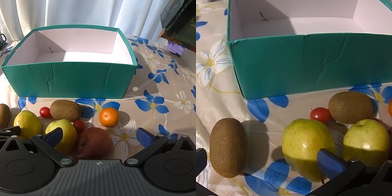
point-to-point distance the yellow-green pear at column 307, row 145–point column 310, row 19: 303 mm
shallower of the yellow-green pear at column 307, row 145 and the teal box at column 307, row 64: the yellow-green pear
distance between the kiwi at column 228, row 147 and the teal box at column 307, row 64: 131 mm
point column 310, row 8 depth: 350 mm
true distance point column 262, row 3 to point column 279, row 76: 205 mm
